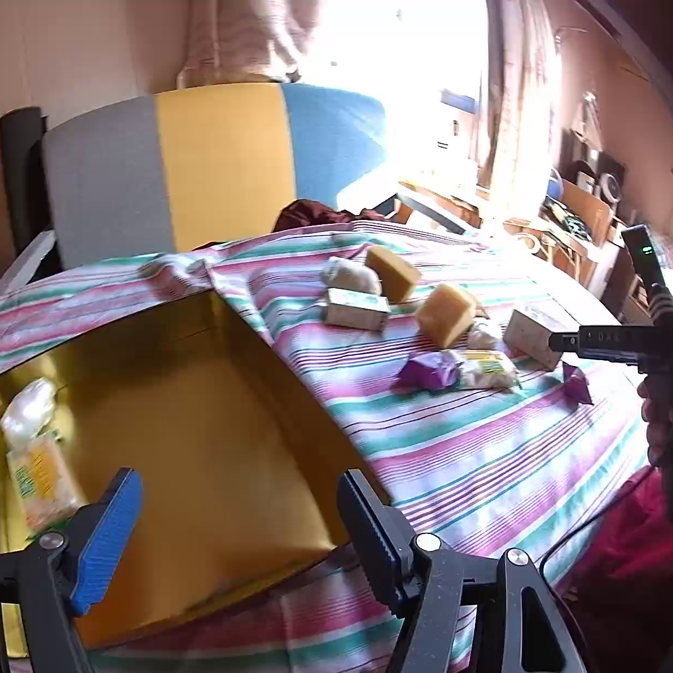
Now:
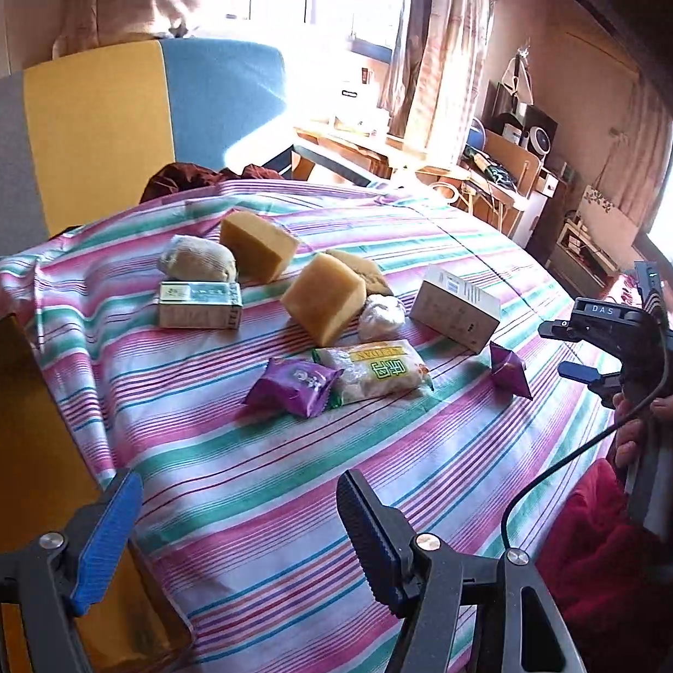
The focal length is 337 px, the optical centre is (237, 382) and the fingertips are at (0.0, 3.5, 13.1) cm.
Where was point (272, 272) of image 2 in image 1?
[403, 295]
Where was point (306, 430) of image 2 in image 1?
[437, 402]
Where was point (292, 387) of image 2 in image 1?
[432, 366]
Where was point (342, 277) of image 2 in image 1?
[459, 298]
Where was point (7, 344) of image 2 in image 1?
[194, 317]
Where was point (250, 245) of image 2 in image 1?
[387, 272]
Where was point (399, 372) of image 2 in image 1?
[499, 370]
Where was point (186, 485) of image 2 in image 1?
[361, 424]
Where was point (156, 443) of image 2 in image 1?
[335, 396]
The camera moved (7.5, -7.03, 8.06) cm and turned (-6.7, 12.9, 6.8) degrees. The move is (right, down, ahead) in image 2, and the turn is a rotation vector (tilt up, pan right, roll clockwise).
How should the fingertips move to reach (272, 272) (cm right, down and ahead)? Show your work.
Match in image 1: (403, 295)
Lens distortion: too large to triangulate
Estimated depth ≈ 33.2 cm
Right of the camera ≈ 3.6 cm
Down from the camera ≈ -11.4 cm
Offset = (right, down, depth) - fingertips = (3.6, -11.4, 33.2) - (0.0, 3.5, 13.1) = (3.6, -14.9, 20.1) cm
If I closed now, would that point be between the fingertips? no
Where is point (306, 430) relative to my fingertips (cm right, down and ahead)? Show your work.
Match in image 1: (437, 402)
Lens distortion: noticeable, but triangulation still works here
Corrected for the turn = (437, 402) rotated by (6.7, -12.9, -6.8) degrees = (344, 345)
Disparity in y = 345 - 430 = -85 px
Pixels from centre = 345 - 382 = -37 px
Depth = (focal length × move down - pixels from centre × move ahead) / disparity = (337 × (-7.03) - (-37) × 8.06) / (-85) = (-2369.11 - (-298.22)) / (-85) = -2070.89 / (-85) = 24.4 cm
Right of the camera = (x - centre x) × depth / focal length = (306 - 237) × 24.4 / 337 = 5.0 cm
Down from the camera = (y - centre y) × depth / focal length = (430 - 382) × 24.4 / 337 = 3.5 cm
Offset = (right, down, depth) - fingertips = (5.0, 3.5, 24.4) - (0.0, 3.5, 13.1) = (5.0, 0.0, 11.3) cm
If I closed now, would that point be between the fingertips? no
